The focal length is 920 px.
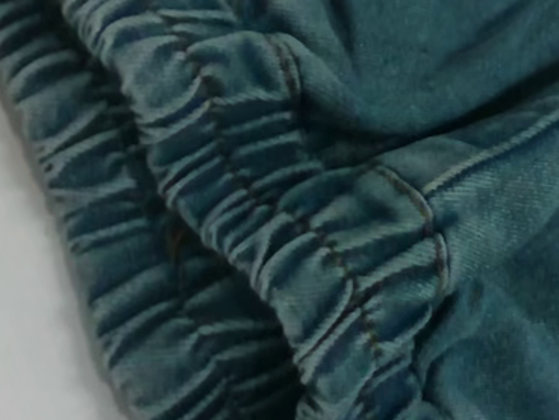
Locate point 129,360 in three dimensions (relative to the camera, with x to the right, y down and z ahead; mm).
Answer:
(-29, 29, 181)

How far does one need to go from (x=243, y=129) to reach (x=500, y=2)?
111 mm

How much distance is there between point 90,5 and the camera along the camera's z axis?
183mm

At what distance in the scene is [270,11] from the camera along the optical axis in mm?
215

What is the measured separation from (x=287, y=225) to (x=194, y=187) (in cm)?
2.0

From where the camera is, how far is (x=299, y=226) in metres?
0.189

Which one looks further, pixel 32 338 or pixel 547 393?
pixel 547 393

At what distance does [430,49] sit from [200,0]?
72mm

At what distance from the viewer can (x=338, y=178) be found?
20.1 cm

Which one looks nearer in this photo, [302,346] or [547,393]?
[302,346]

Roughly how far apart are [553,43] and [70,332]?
0.524 feet

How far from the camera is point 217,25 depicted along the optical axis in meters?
0.202

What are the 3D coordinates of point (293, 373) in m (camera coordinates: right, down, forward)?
(0.003, 0.034, 0.192)

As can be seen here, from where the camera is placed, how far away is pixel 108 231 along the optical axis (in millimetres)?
185

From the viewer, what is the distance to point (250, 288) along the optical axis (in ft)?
0.619

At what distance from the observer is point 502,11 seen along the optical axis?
267 millimetres

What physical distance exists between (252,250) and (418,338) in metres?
0.051

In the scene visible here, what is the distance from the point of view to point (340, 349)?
0.595ft

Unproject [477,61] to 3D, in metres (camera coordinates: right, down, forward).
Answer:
(0.053, -0.040, 0.246)

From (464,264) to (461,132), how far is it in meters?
0.038
